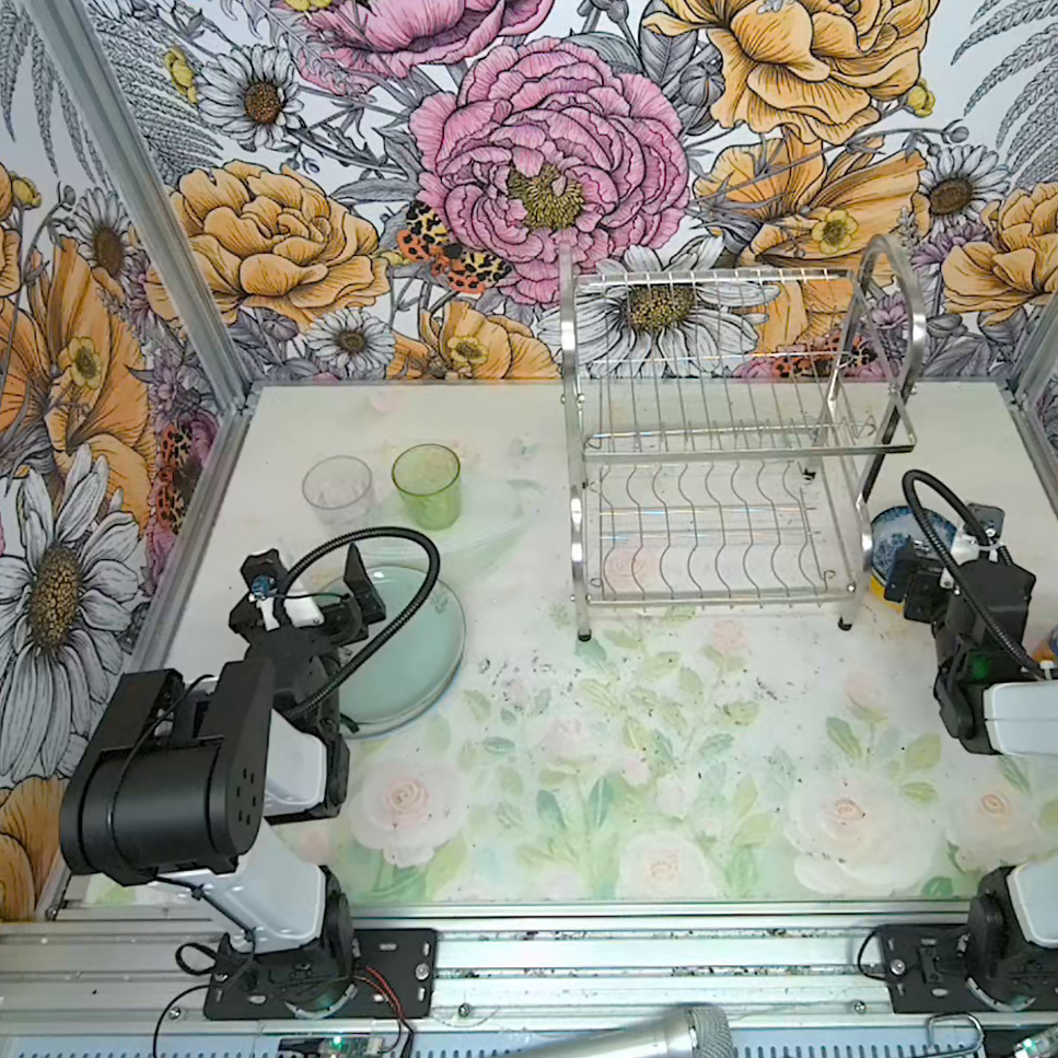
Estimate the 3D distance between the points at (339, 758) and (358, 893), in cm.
17.1
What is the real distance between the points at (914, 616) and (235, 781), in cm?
68.3
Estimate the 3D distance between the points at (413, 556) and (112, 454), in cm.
36.5
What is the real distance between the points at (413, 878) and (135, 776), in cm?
41.3
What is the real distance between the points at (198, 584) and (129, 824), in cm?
60.8
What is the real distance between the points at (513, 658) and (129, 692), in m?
0.481
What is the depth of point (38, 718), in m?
0.840
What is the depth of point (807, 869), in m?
0.816
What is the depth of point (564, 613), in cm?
99.3
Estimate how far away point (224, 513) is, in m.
1.098
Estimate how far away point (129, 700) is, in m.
0.520
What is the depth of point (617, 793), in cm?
86.3
